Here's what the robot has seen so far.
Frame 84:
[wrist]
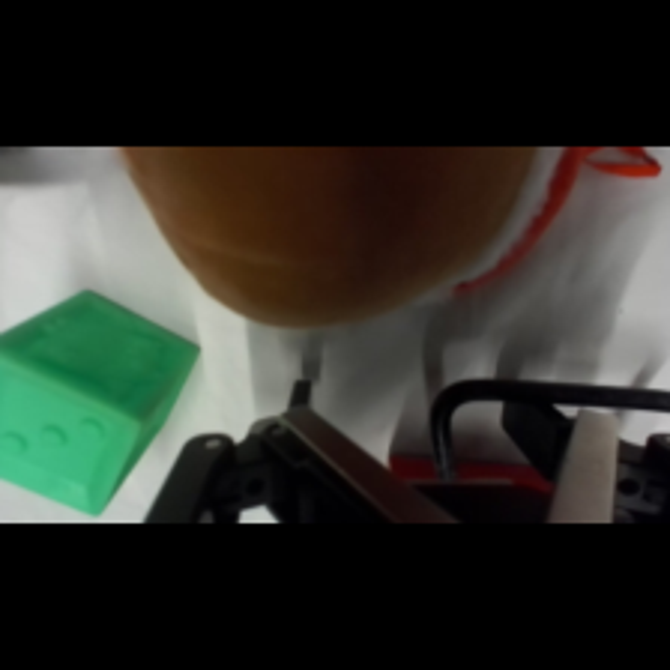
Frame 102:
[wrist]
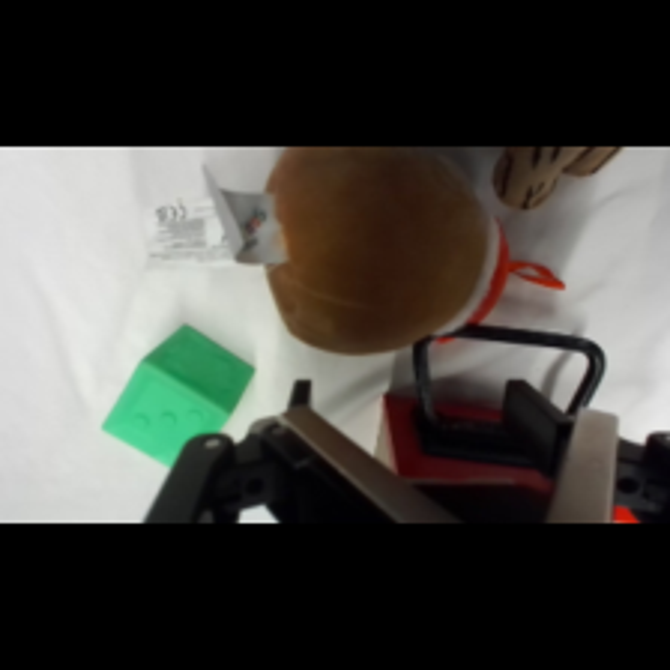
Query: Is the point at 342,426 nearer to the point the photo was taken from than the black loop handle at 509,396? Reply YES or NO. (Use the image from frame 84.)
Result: NO
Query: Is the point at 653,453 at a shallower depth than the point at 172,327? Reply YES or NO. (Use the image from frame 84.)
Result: YES
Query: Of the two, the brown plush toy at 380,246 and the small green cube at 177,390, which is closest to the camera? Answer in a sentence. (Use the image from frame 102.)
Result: The brown plush toy at 380,246 and the small green cube at 177,390 differ in depth, and the closer of them is the brown plush toy.
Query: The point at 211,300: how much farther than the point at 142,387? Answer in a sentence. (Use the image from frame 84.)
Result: How much farther the point at 211,300 is than the point at 142,387 from the camera: 0.9 in.
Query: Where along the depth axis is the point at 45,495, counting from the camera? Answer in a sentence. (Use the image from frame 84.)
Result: As far as I can tell, the point at 45,495 is 5.4 in from the camera.
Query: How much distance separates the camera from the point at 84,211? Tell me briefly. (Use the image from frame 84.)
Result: The point at 84,211 is at a depth of 5.6 in.
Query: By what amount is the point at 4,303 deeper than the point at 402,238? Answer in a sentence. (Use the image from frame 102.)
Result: The point at 4,303 is farther from the camera than the point at 402,238 by 3.5 in.
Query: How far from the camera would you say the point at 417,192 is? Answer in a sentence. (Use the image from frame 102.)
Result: The point at 417,192 lies at roughly 5.6 in from the camera.
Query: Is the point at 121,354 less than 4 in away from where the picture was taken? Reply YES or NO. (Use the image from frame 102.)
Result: NO
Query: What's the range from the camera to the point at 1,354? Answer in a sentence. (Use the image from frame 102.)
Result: The range from the camera to the point at 1,354 is 9.7 in.
